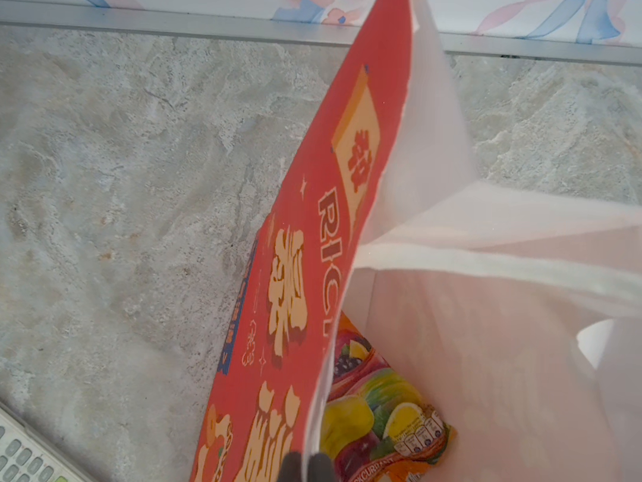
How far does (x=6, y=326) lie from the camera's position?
11.48 inches

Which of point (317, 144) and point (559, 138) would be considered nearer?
point (317, 144)

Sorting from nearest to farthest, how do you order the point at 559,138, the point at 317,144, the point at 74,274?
the point at 317,144, the point at 74,274, the point at 559,138

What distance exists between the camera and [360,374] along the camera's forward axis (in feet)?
0.91

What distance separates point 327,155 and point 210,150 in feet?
0.84

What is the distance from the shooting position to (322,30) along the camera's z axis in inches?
16.66

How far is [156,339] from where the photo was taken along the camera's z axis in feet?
1.02

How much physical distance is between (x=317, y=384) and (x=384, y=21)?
87 mm

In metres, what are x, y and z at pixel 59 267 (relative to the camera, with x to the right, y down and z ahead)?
(-0.206, 0.019, 0.308)

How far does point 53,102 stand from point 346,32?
0.29 m

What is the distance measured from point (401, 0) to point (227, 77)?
0.31m

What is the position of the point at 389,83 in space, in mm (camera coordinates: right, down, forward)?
(17, -36, 98)

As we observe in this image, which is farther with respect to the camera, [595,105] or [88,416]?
[595,105]

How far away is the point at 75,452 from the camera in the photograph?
28.2cm

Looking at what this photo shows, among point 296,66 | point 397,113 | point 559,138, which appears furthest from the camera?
point 559,138

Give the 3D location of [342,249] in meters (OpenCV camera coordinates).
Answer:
(0.005, 0.002, 0.096)

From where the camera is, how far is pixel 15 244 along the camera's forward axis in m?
0.31

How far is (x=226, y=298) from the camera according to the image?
32.9 cm

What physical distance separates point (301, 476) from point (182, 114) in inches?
13.27

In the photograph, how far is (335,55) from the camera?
1.326 ft

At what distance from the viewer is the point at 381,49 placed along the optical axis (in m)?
0.10

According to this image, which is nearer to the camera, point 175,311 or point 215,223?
point 175,311

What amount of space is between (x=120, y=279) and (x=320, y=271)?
10.41 inches
